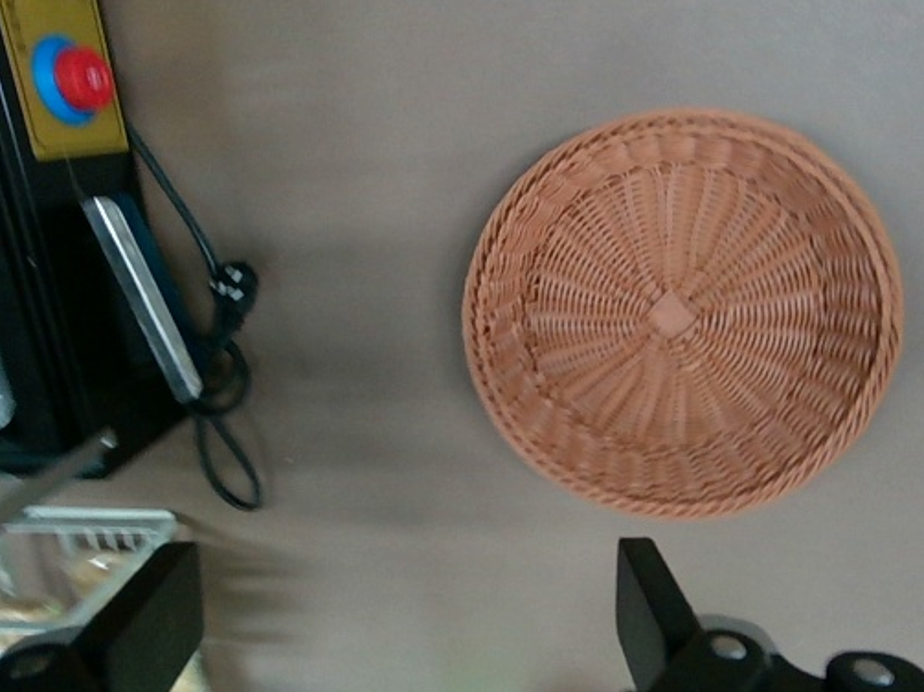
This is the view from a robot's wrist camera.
Question: If told to leave out the wider object, which of the red button at (83, 79) or the basket at (684, 305) would you keep?
Answer: the red button

Question: Which would use up more space in a suitcase: the basket at (684, 305) or the red button at (83, 79)?
Answer: the basket

